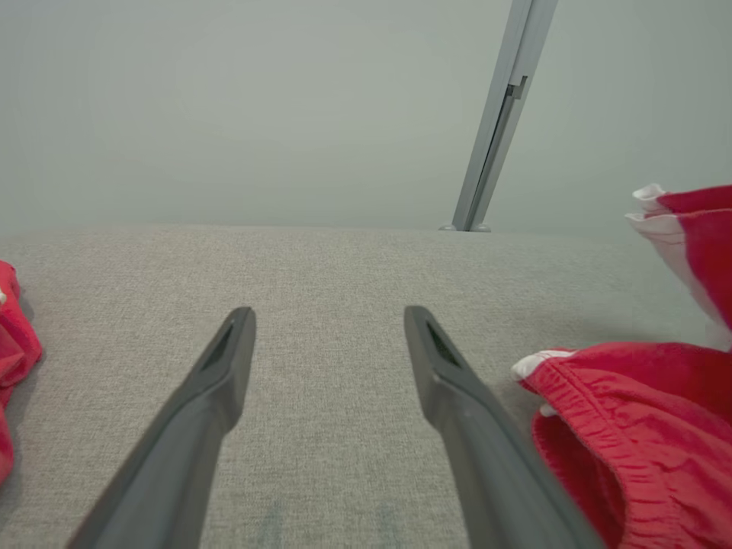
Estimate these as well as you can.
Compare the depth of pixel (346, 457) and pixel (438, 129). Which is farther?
Pixel (438, 129).
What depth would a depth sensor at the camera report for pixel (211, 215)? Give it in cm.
67.0 cm.
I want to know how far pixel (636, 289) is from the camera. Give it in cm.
35.0 cm.
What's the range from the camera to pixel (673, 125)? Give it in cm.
69.9 cm.
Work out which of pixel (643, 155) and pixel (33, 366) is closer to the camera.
Pixel (33, 366).
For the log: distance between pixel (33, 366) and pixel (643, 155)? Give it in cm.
92.7 cm.
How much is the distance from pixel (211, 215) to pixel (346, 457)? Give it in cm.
59.5 cm.
